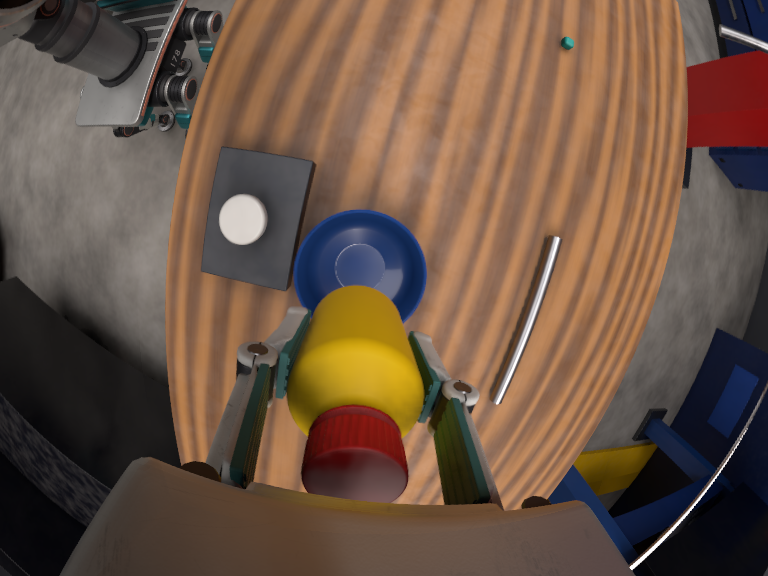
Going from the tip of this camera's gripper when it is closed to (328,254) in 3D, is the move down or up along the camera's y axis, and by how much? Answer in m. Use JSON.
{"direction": "up", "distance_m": 0.076}

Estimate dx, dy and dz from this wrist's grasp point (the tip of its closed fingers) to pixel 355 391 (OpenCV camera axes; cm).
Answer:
(0.4, 0.2, -6.0)

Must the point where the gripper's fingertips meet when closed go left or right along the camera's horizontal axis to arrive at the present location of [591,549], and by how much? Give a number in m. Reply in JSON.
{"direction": "right", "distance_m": 0.055}

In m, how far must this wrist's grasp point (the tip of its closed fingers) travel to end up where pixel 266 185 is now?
0.26

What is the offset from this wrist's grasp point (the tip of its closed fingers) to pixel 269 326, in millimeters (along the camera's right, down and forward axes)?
(-143, 18, 243)

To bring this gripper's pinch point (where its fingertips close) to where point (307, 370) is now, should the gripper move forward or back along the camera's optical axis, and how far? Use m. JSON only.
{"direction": "back", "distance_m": 0.052}

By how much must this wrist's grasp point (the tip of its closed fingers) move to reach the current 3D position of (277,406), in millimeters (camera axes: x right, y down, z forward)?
(-152, 150, 279)

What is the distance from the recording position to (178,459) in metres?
0.79

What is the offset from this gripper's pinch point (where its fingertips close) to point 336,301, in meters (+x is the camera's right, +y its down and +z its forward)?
(-0.011, -0.028, 0.003)

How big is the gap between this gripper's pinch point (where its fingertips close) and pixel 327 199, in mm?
258

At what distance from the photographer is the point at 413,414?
122 millimetres

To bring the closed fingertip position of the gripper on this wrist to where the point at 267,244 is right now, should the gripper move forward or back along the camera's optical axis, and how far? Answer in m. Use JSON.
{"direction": "forward", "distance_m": 0.185}

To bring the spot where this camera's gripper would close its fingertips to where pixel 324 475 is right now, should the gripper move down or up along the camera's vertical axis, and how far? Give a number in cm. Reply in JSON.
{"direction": "down", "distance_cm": 2.2}

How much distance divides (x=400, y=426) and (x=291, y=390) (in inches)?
1.82

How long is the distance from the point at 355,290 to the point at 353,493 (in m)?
0.12

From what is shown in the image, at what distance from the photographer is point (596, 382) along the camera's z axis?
494mm

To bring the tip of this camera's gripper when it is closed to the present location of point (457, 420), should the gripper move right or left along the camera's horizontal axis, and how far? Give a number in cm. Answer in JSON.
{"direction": "right", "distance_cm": 4.2}

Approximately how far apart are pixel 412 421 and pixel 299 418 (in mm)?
47

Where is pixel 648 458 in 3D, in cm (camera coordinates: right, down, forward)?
(257.5, 166.0, 195.6)

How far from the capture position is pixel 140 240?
3.761ft
